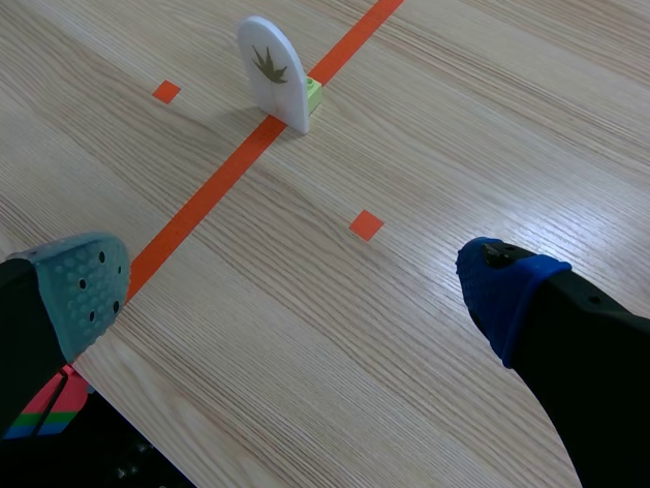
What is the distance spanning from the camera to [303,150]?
33.3cm

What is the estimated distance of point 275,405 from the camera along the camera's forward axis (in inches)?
10.66

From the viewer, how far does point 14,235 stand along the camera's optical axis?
320 mm

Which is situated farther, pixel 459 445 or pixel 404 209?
pixel 404 209

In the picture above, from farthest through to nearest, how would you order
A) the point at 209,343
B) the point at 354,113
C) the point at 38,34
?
1. the point at 38,34
2. the point at 354,113
3. the point at 209,343

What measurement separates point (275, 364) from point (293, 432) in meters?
0.045

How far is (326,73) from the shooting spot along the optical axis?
35.8 cm

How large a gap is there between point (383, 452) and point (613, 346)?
8.91 inches

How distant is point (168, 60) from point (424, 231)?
280 mm

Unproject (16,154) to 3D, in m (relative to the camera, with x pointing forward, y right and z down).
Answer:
(0.345, -0.266, -0.077)

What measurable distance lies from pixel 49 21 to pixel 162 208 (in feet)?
0.824

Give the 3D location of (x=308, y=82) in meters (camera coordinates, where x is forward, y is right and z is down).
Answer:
(0.329, -0.014, -0.133)

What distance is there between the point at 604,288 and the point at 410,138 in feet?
0.602

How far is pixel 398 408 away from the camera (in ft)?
0.875

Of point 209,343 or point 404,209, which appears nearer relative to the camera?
point 209,343

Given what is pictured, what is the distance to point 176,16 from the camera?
0.390 meters

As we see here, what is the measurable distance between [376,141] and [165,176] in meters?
0.176

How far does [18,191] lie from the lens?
1.092ft

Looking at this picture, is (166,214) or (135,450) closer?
(135,450)

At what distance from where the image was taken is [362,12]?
1.246ft

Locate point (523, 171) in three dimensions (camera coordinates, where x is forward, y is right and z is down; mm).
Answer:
(319, 159, -58)

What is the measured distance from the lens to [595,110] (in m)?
0.334

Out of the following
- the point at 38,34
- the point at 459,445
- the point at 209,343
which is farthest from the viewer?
the point at 38,34
